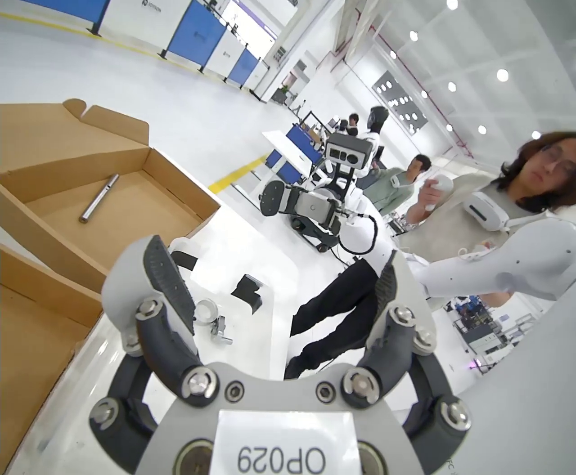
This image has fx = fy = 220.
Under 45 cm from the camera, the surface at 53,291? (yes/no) Yes
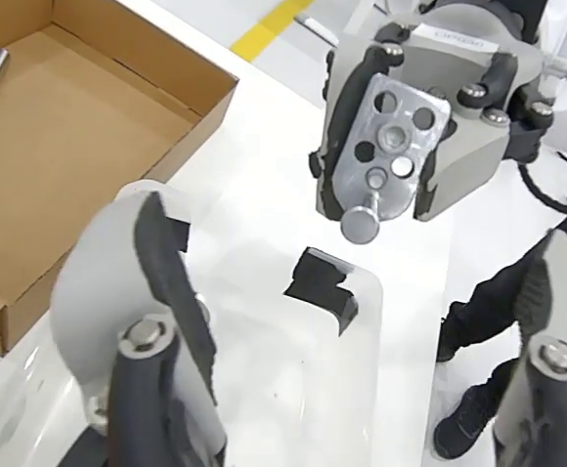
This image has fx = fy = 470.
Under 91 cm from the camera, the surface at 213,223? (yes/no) Yes
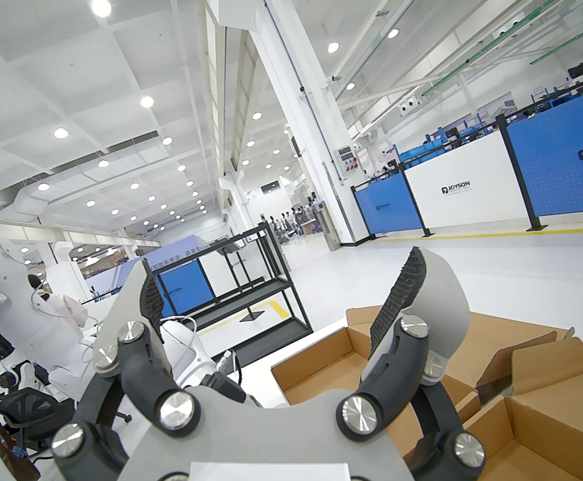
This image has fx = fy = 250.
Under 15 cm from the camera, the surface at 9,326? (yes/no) No
